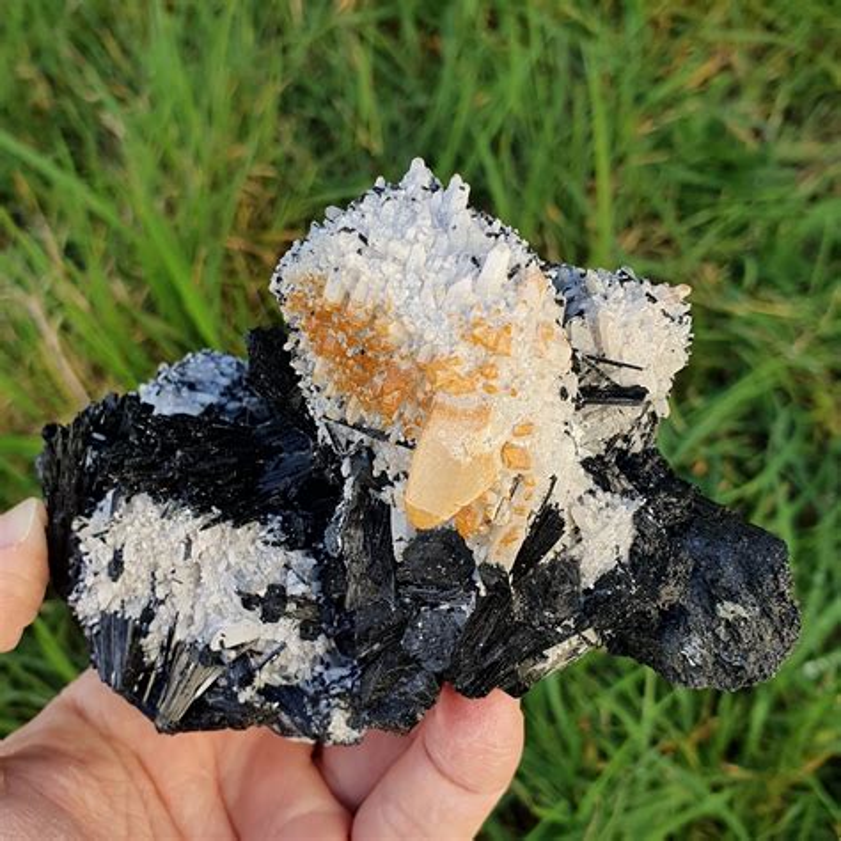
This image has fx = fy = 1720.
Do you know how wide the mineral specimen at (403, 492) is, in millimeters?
118 mm
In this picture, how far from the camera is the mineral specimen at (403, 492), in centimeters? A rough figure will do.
27 cm
